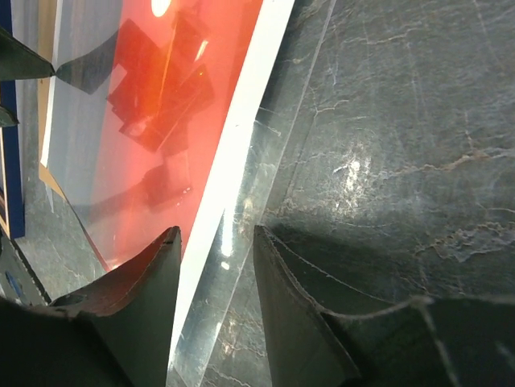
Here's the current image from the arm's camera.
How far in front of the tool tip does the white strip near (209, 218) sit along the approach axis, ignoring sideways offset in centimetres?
1.8 centimetres

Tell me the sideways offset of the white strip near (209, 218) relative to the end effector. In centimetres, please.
left 0.5 centimetres

